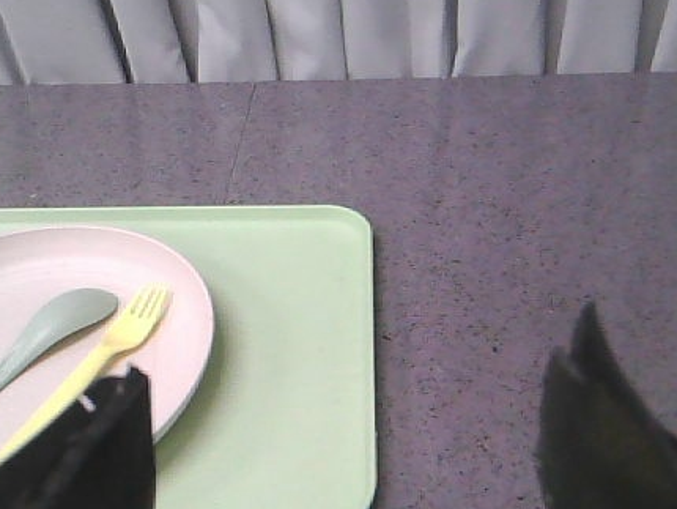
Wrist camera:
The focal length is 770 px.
How far left or right of the fingertips is the yellow fork (meters)?
0.12 metres left

I need the approach-axis distance from the fingertips to the yellow fork. (Unit: meters)
Approx. 0.32 metres

